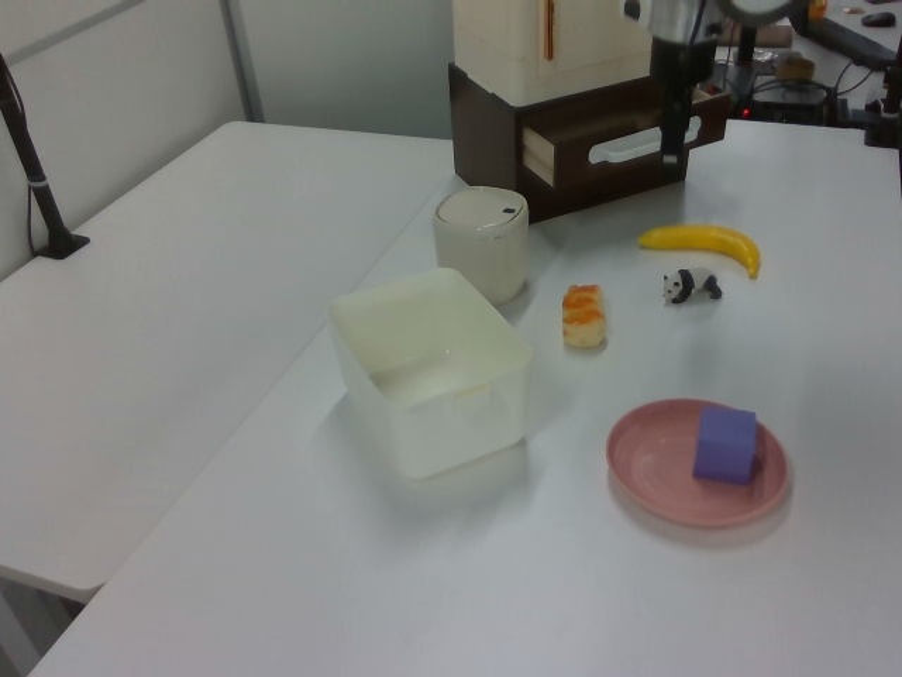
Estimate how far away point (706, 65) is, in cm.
100.4
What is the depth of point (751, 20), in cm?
85.9
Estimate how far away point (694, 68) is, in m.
1.00
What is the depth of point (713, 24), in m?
0.96
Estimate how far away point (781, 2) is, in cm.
83.0
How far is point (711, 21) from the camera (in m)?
0.96
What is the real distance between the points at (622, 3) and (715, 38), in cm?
12.0
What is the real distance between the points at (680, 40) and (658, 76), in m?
0.06
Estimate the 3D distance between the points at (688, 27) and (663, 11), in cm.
3.4
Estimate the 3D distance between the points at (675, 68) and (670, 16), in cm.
6.3
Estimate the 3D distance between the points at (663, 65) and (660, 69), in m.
0.007
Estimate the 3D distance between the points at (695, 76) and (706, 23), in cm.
6.5
